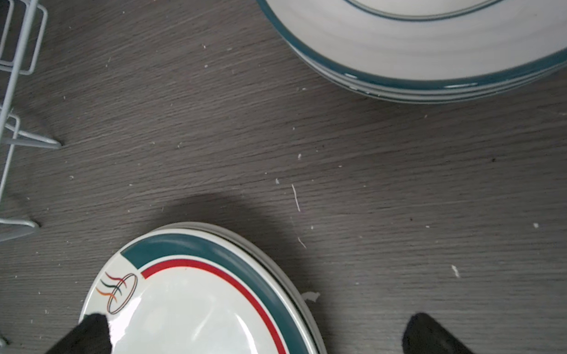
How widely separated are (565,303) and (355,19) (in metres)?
0.16

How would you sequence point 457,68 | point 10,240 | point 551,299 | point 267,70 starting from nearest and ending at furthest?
point 457,68
point 551,299
point 267,70
point 10,240

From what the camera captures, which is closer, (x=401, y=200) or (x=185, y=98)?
(x=401, y=200)

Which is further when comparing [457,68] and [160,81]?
[160,81]

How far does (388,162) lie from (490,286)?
7.5 cm

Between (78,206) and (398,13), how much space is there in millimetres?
274

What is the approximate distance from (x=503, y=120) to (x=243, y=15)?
169mm

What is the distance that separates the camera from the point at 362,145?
0.19 meters

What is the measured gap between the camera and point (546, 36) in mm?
125

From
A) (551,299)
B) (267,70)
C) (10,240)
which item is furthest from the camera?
(10,240)

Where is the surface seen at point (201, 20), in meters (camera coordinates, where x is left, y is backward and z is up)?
(0.063, -0.222, 0.111)

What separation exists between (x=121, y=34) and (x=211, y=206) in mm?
161

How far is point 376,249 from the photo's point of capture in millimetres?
184

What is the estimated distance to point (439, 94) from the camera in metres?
0.14

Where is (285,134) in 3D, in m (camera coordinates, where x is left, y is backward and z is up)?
(-0.001, -0.202, 0.026)

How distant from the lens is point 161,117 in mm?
232

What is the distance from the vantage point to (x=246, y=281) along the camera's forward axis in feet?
0.58

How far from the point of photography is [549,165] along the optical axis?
0.16 m

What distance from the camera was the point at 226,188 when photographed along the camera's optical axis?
21.4cm

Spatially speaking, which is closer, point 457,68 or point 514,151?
point 457,68

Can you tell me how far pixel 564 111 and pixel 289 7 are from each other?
5.65 inches

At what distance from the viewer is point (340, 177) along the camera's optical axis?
0.19 m

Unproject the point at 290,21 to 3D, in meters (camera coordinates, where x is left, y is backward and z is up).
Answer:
(-0.003, -0.152, 0.074)
